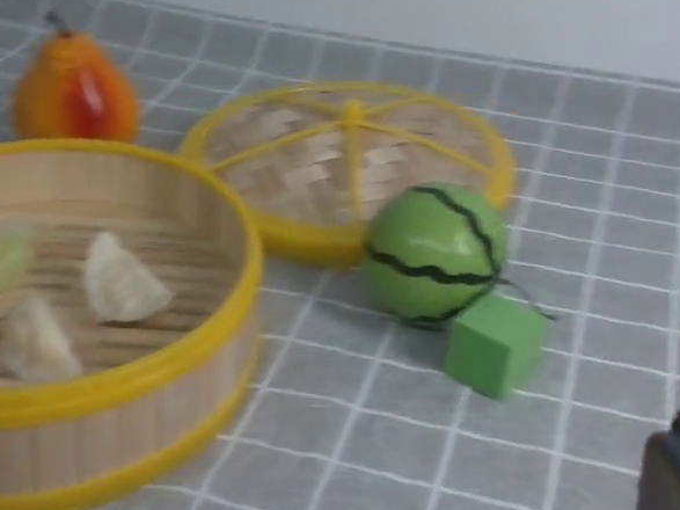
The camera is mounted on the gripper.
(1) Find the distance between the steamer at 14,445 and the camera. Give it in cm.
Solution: Close to 42 cm.
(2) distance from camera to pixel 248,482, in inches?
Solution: Approximately 18 in.
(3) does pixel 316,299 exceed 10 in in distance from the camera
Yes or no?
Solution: Yes.
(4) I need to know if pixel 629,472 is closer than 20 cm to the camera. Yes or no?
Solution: No.
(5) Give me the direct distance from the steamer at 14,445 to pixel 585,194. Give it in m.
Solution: About 0.42 m, straight-line.
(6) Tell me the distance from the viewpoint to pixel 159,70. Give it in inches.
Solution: About 32 in from the camera.
